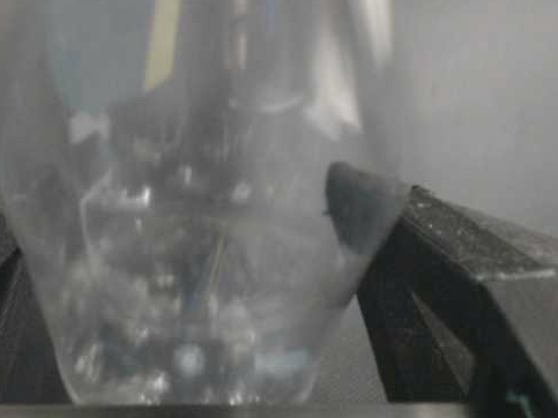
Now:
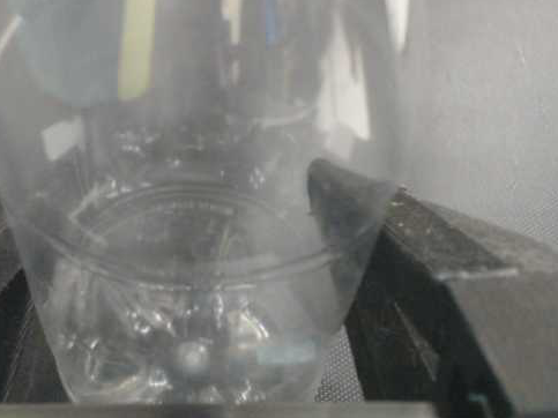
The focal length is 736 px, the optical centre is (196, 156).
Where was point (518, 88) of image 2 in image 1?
[523, 171]
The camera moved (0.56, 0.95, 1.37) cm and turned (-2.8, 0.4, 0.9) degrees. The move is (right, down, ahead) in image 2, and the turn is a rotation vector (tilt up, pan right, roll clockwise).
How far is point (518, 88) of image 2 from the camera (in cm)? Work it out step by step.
In image 1: (523, 171)
Lens distortion: small
Without the rotation = (523, 171) rotated by (2.8, -0.4, -0.9) degrees = (517, 130)
Disparity in y = 130 − 88 = 42 px
Pixels from centre = 130 − 156 = -26 px
Depth = (focal length × move down − pixels from centre × move ahead) ÷ disparity = (736 × 0.95 − (-26) × 1.37) ÷ 42 = (699.2 − (-35.62)) ÷ 42 = 734.82 ÷ 42 = 17.5 cm
